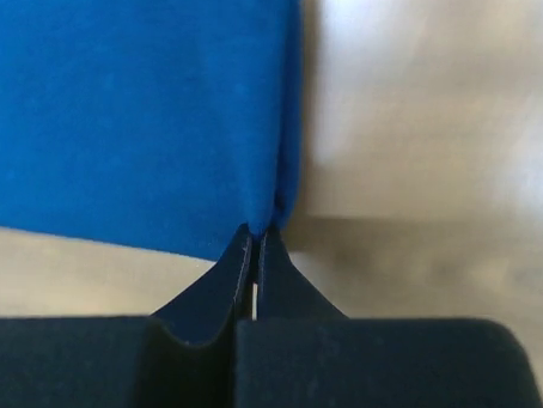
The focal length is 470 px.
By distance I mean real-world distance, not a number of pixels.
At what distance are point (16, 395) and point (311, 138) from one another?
0.119 meters

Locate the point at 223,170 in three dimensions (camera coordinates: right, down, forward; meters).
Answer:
(-0.015, -0.011, 0.150)

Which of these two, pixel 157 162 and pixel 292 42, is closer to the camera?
pixel 292 42

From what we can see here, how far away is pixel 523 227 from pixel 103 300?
0.538ft

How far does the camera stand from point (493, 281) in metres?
0.135

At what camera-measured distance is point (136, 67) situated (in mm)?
151

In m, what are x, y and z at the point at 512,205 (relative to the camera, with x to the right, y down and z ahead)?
(0.065, 0.000, 0.126)

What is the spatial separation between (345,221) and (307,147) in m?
0.026

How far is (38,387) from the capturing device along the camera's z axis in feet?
0.106

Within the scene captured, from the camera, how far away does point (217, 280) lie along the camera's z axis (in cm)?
10.0

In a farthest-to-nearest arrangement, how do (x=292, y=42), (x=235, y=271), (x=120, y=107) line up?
(x=120, y=107), (x=292, y=42), (x=235, y=271)

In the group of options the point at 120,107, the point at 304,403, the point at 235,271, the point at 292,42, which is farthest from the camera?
the point at 120,107

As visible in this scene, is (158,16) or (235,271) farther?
(158,16)

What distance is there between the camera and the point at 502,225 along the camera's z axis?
129 mm

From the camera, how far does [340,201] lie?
14.5 centimetres

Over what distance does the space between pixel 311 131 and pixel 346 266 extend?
0.147ft

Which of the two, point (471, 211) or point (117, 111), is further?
point (117, 111)

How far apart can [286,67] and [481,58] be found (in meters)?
0.052

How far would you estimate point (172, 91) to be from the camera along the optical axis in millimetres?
149

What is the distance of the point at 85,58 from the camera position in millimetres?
157

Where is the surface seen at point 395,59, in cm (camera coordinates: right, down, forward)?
(3.4, -4.0, 12.5)

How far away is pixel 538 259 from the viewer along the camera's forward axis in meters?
0.128

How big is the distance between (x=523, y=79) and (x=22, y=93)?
16.7 cm
